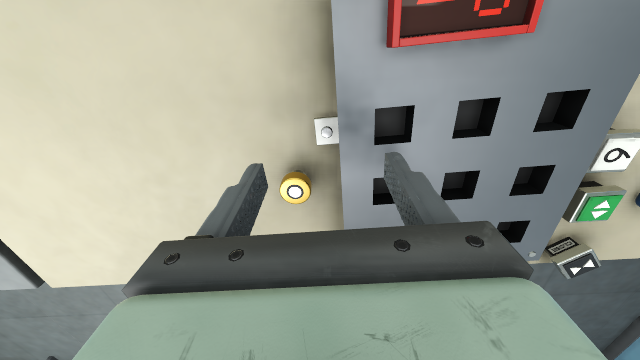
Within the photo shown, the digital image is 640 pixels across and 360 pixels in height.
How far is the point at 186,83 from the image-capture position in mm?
185

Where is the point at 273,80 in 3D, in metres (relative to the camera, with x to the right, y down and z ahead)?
(-0.037, -0.078, 0.183)

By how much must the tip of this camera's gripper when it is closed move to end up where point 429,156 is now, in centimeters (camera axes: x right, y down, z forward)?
(8.0, -1.1, 1.3)

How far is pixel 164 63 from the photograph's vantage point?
0.18m

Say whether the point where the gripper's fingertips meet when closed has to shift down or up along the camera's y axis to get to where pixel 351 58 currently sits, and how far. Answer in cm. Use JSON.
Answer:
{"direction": "up", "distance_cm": 6.9}

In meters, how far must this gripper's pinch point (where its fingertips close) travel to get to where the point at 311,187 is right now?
0.05

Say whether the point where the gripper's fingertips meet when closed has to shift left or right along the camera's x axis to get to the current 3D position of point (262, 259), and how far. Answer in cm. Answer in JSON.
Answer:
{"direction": "left", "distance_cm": 2.0}

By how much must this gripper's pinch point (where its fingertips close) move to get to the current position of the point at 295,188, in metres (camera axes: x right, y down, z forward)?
(-0.024, 0.014, 0.038)

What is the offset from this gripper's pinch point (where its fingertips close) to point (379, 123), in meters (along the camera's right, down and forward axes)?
(0.044, -0.037, 0.018)

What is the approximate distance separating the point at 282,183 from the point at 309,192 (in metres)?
0.03

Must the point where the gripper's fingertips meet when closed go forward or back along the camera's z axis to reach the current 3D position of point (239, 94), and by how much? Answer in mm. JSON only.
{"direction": "forward", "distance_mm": 25}

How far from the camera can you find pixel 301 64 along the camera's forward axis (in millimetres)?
177

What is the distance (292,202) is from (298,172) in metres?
0.03

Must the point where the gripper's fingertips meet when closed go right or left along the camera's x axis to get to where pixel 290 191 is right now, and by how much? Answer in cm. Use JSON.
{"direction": "left", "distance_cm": 2.9}

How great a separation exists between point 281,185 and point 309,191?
0.98 inches

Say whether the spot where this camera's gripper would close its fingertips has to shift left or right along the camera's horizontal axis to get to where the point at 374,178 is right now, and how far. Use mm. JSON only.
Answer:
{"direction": "right", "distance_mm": 45}

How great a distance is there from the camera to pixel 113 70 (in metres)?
0.18

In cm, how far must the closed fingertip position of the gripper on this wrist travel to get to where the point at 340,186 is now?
7.1

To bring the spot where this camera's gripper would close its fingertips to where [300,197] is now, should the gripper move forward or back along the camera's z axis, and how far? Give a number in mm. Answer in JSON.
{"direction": "forward", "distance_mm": 43}

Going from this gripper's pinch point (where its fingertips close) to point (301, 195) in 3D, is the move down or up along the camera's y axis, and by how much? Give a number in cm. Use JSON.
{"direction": "down", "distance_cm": 2.0}
